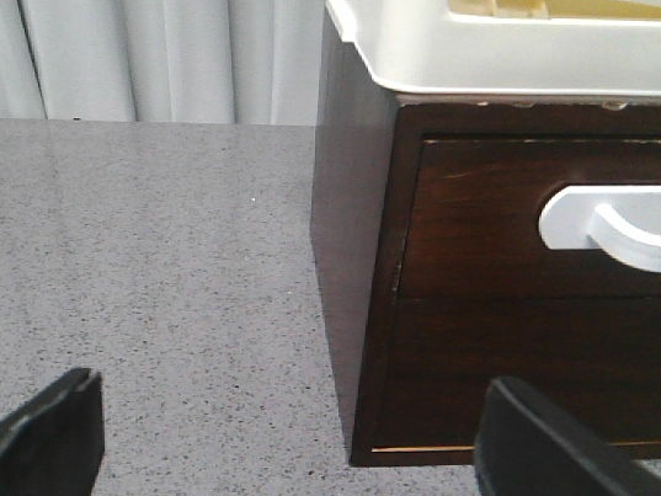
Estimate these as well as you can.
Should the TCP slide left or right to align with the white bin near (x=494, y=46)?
right
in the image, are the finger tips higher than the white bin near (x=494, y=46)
no
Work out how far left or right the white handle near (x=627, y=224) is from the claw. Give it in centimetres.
13.2 centimetres to the right
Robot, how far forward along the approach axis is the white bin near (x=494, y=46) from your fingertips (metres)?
approximately 0.141 metres
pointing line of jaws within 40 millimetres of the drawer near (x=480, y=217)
no
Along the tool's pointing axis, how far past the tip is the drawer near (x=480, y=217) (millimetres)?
approximately 145 millimetres
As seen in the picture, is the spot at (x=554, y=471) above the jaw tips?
no
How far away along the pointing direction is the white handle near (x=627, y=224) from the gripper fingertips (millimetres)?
approximately 128 millimetres
